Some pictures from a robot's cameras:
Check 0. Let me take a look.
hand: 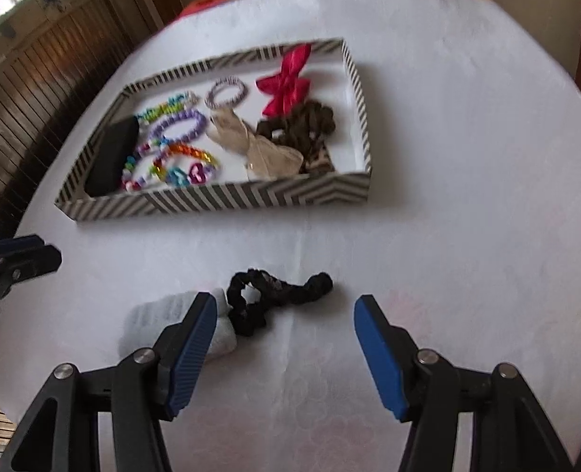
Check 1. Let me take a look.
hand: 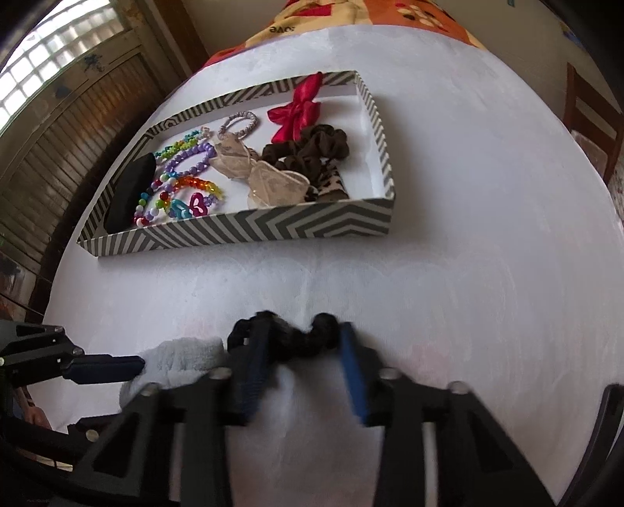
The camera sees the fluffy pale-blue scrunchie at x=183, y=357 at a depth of 12 centimeters.
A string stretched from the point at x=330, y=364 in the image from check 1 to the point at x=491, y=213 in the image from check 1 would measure 16 centimeters.
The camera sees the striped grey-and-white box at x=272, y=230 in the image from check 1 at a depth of 15 centimeters.
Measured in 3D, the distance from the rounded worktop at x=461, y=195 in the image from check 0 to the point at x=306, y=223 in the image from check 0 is 13 centimeters.
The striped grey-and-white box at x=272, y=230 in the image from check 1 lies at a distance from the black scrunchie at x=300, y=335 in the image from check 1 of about 7 centimeters.
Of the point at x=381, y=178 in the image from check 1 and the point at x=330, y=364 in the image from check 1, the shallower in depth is the point at x=330, y=364 in the image from check 1.
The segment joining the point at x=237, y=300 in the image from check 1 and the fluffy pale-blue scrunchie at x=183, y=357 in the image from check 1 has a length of 5 centimeters.
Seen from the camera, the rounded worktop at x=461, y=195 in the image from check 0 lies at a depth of 21 centimeters.
